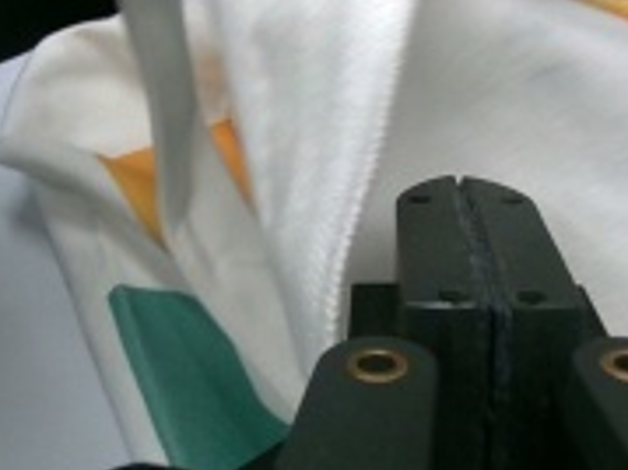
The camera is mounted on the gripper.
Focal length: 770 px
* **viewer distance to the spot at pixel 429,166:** 5.2 inches
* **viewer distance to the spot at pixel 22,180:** 11.6 inches
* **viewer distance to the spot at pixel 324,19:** 4.8 inches
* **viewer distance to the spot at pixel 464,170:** 5.2 inches
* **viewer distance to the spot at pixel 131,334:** 8.5 inches
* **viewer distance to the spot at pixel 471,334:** 3.0 inches
